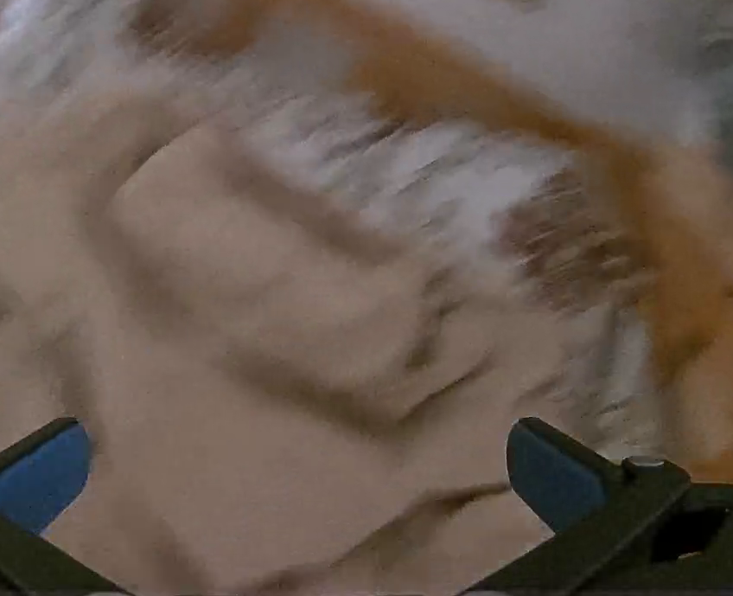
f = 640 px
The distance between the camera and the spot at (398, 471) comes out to 40.4 centimeters.
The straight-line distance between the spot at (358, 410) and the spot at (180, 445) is 11.6 centimeters.
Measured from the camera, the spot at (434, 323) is 46.9 centimeters away.
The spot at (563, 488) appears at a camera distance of 10.8 centimeters.
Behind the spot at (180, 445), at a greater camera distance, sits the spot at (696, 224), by 28.9 centimeters.
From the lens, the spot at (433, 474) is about 40.1 centimeters away.
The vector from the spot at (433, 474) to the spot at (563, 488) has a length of 30.4 centimeters.
